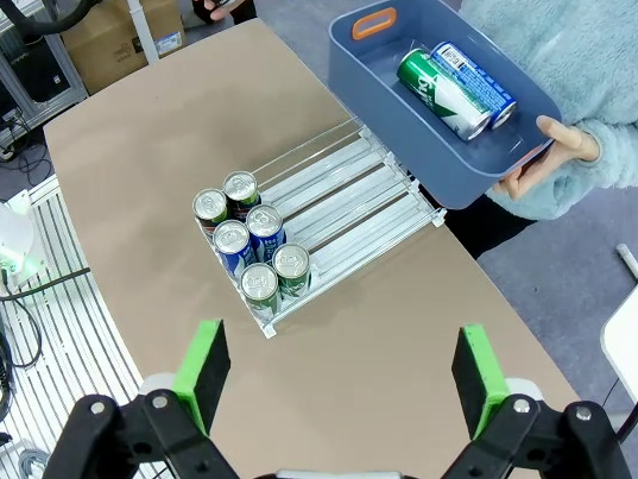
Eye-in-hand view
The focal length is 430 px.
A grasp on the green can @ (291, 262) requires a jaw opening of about 5 cm.
